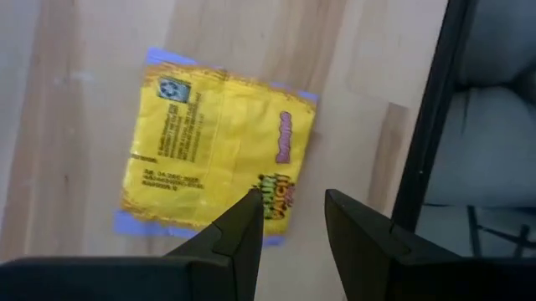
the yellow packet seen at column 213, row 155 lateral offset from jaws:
left 3.6 centimeters
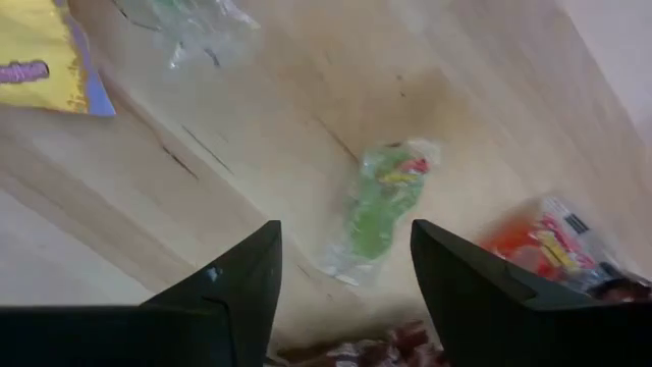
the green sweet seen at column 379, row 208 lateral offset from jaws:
right 1.1 centimeters
